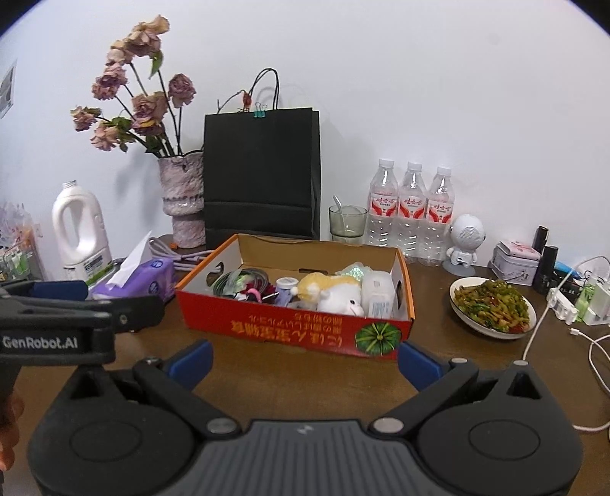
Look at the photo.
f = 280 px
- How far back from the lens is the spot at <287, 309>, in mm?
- Approximately 344 millimeters.
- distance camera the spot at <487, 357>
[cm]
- Approximately 33.7 centimeters.
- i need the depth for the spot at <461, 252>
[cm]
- Approximately 57.9 centimeters.
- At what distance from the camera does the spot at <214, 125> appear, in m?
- Approximately 0.559 meters.
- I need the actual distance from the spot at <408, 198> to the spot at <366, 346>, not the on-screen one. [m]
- Approximately 0.353 meters.
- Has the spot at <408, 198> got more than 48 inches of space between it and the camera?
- No.
